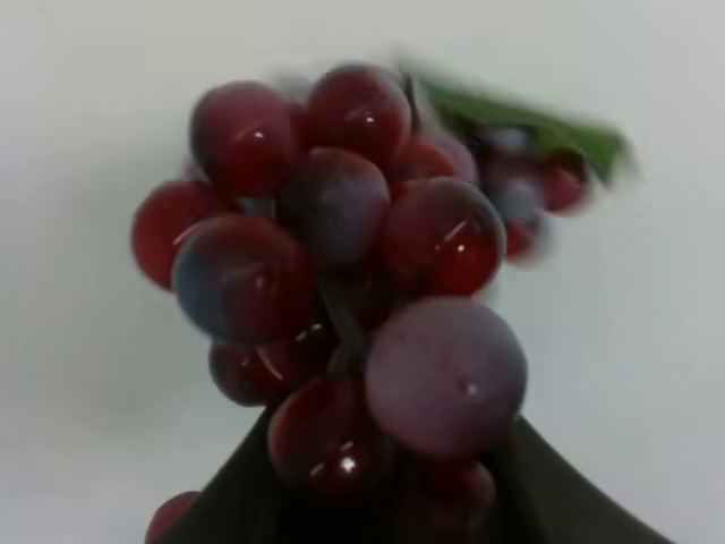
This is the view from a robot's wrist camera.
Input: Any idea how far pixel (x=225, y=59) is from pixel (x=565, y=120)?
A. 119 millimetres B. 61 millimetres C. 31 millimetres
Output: A
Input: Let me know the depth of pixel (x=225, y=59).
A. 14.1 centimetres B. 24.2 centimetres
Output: B
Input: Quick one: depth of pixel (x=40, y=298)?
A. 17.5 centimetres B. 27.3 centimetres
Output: B
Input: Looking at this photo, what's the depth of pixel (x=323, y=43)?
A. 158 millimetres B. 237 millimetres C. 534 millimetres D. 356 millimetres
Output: B
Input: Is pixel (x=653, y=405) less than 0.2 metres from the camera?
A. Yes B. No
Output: B
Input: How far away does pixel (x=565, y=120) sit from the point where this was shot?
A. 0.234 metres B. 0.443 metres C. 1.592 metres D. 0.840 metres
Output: A
